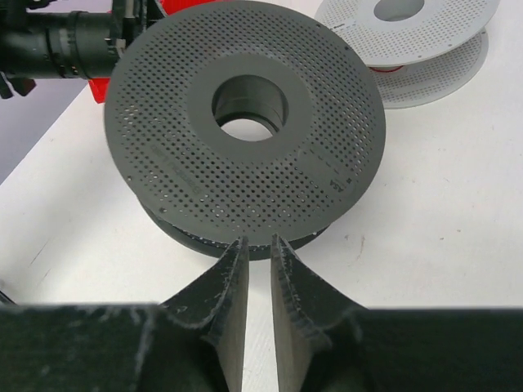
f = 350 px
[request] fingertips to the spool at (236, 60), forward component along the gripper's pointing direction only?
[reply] 0.16 m.
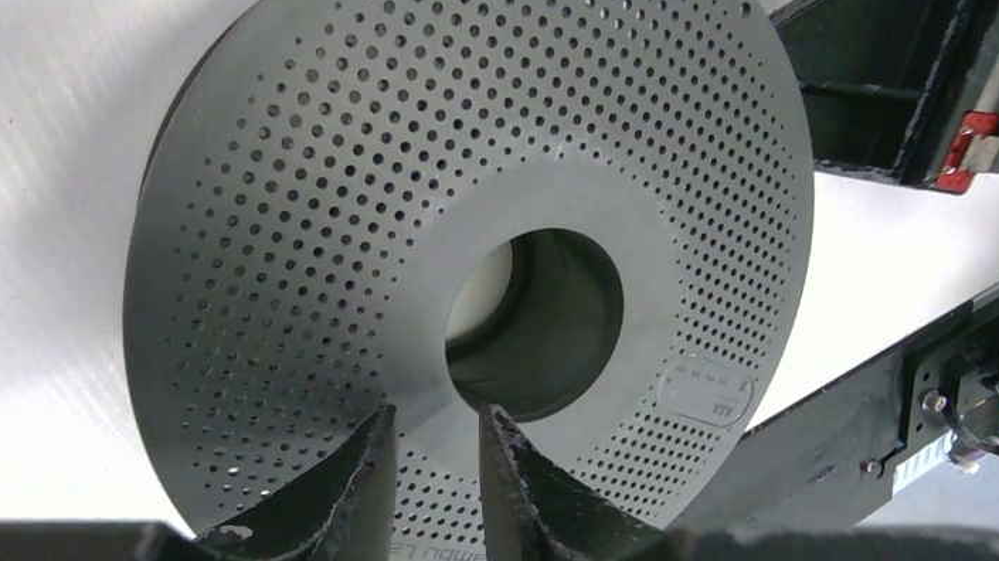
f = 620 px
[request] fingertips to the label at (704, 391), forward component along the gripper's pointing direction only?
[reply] 0.04 m.
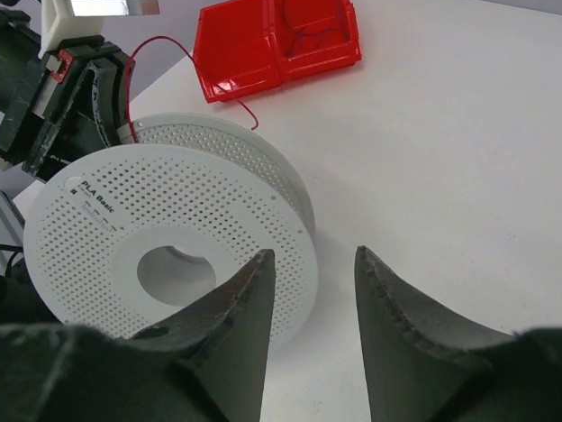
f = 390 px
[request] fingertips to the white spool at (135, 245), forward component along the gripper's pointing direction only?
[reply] 0.06 m.
